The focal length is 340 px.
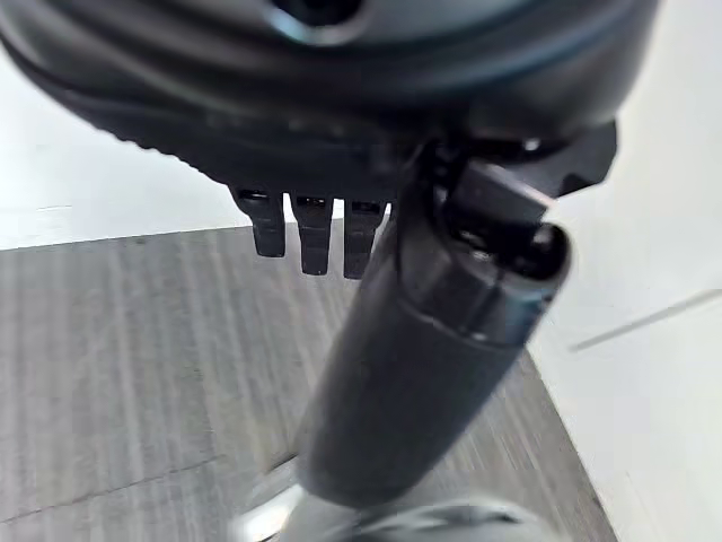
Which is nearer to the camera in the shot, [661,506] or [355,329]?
[355,329]

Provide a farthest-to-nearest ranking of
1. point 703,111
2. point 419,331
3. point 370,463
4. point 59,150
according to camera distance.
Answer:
1. point 59,150
2. point 703,111
3. point 370,463
4. point 419,331

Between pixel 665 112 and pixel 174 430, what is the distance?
853mm

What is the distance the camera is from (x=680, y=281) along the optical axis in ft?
1.560

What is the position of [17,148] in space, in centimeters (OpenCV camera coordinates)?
(-48.7, -18.0, 46.4)

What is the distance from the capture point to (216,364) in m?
0.643

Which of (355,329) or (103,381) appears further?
(103,381)

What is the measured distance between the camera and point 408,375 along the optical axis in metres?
0.066

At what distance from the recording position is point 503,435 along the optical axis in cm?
69.3

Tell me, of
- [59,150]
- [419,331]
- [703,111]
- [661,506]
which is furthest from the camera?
[661,506]

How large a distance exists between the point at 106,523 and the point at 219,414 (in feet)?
0.676

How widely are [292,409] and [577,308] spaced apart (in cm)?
56.0

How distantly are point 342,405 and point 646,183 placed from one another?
0.572 metres

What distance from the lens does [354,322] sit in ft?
0.231

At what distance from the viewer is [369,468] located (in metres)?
0.084

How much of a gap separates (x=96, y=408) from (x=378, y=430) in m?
0.704

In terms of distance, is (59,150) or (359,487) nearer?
(359,487)

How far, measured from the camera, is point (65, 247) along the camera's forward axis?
2.204 feet

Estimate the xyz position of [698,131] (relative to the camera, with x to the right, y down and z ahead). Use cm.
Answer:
(38.0, -17.6, 40.3)

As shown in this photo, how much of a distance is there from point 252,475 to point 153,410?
0.660 feet

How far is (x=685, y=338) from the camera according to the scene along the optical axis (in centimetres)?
49.3

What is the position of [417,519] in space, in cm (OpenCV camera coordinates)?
(1.5, 8.7, 12.7)

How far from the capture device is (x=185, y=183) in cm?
64.2
